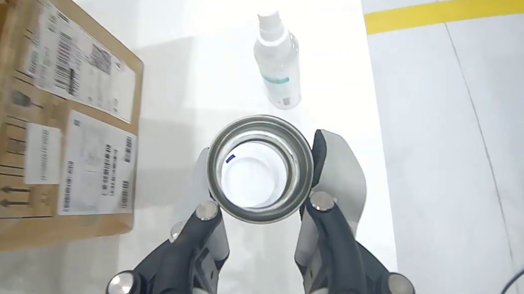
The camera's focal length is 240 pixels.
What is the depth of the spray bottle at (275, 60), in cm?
20.2
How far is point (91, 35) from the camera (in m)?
0.25
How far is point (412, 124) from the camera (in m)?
0.82
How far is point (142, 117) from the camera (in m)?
0.32
